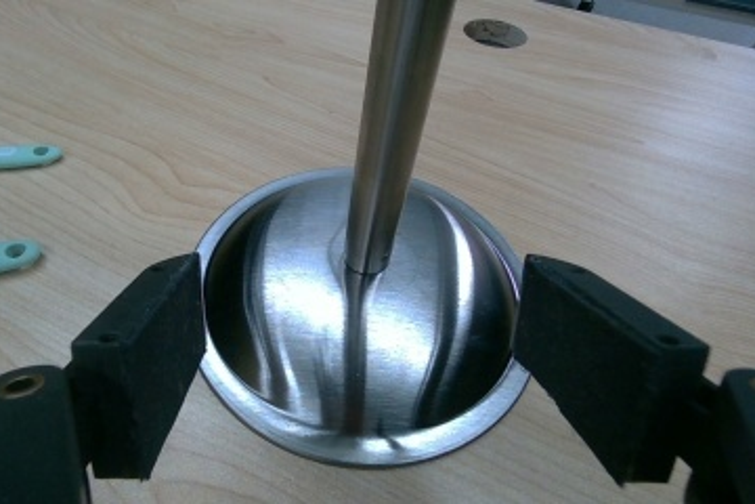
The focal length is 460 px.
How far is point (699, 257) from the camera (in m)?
0.21
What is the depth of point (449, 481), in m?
0.15
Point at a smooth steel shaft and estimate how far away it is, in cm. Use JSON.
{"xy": [414, 68], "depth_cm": 11.4}
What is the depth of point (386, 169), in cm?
13.8
